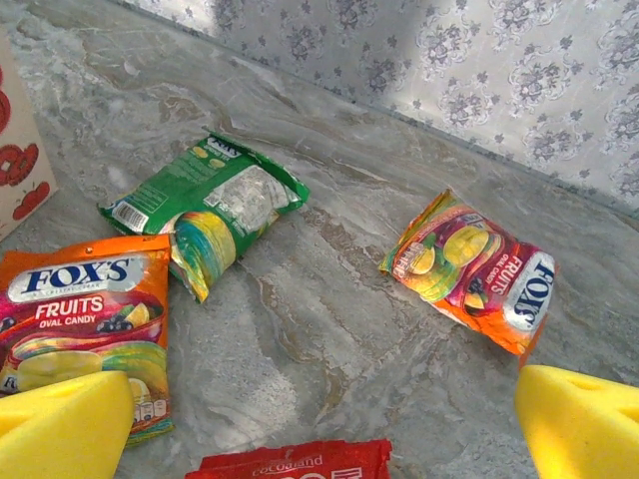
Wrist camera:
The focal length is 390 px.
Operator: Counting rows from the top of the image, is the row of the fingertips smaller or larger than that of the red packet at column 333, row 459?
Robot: The row number is smaller for the fingertips.
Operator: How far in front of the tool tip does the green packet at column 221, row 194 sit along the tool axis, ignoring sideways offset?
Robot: The green packet at column 221, row 194 lies ahead of the gripper tips, along the gripper axis, by 262 mm.
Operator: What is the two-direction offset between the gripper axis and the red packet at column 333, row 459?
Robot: To aim the arm at the red packet at column 333, row 459, jog it 7 mm right and 147 mm down.
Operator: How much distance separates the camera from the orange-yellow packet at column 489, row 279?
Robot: In this image, the depth of the orange-yellow packet at column 489, row 279 is roughly 355 mm.
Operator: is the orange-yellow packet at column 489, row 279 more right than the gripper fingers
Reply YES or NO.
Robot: YES
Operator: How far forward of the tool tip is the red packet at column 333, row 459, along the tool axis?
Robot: The approach-axis offset between the TCP and the red packet at column 333, row 459 is 85 mm.
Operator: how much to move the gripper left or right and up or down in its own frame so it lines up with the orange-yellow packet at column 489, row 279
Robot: The in-plane displacement from the gripper axis to the orange-yellow packet at column 489, row 279 amounts to 154 mm right and 112 mm down.
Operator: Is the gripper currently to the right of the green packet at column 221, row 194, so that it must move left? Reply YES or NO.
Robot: YES
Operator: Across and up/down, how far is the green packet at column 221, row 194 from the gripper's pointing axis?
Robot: To center the green packet at column 221, row 194 on the tool axis, the gripper moves 89 mm left and 39 mm down.
